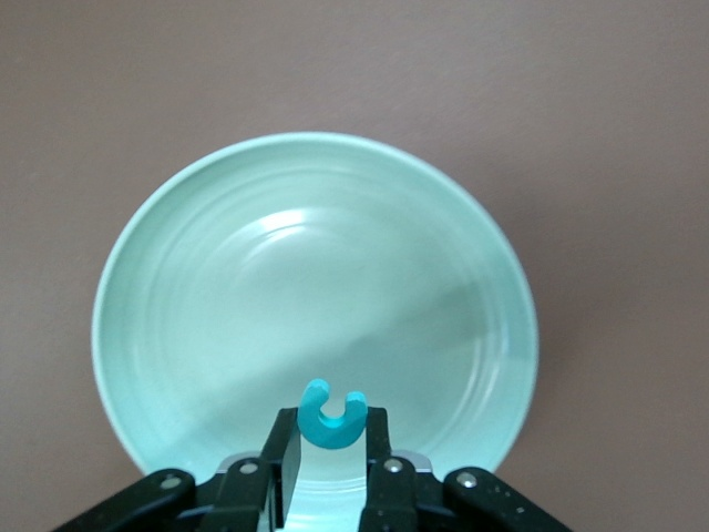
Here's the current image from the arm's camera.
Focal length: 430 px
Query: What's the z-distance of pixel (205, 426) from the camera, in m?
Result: 0.212
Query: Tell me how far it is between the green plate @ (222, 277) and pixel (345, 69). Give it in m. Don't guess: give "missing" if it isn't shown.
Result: 0.111
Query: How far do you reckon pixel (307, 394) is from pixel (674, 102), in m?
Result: 0.202
